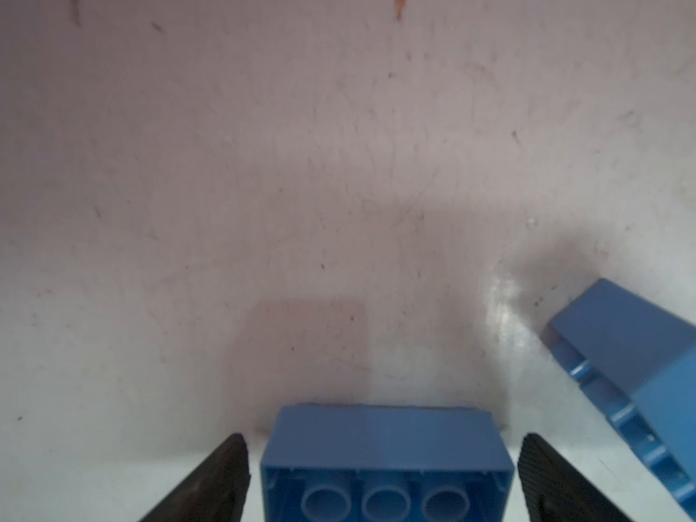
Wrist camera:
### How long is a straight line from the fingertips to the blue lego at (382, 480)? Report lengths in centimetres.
1.2 centimetres

